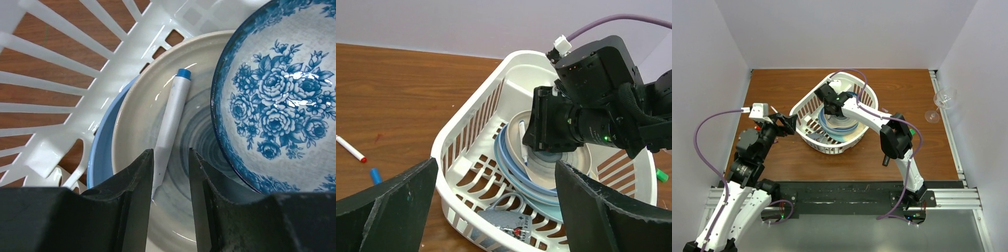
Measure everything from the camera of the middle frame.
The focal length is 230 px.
Depth of the small blue cap near (375, 175) minus depth of the point at (606, 247)? Reply in plain English.
Answer:
Measured from the camera, the small blue cap near (375, 175) sits behind the point at (606, 247) by 32.2 centimetres.
Nearer to camera: the worktop near (404, 90), or the point at (495, 76)? Reply in plain English.
Answer:
Depth-wise, of the worktop near (404, 90) and the point at (495, 76), the nearer is the point at (495, 76).
Checking: how far is the point at (339, 117) from my camera right now? Reply in plain English.
Answer:
The image puts the point at (339, 117) at a depth of 45.3 centimetres.
